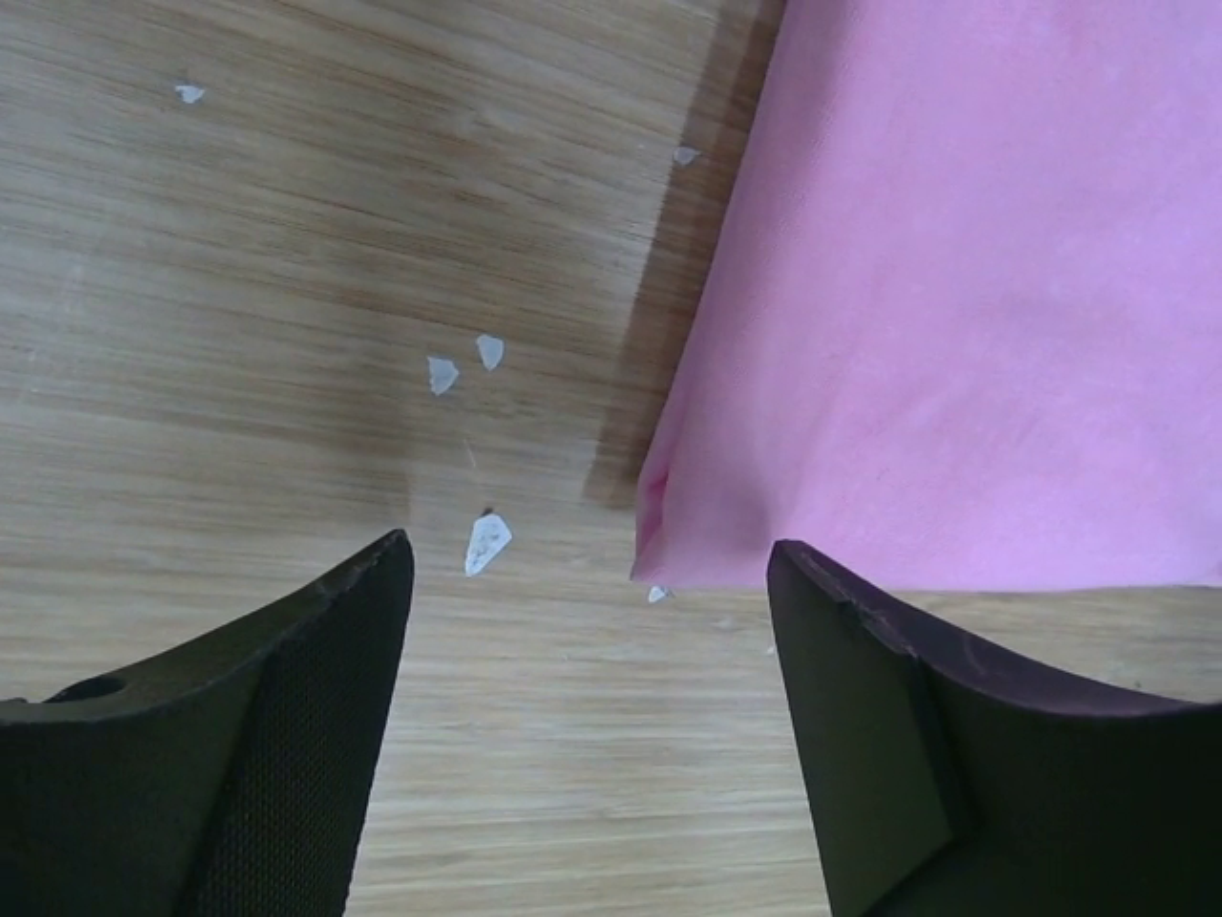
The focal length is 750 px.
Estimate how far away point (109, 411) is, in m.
0.13
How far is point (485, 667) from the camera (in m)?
0.18
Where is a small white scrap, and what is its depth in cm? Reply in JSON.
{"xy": [489, 533], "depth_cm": 16.5}
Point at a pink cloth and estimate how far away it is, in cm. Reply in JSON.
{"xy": [948, 381], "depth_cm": 15.3}
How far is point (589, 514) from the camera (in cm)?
17.0
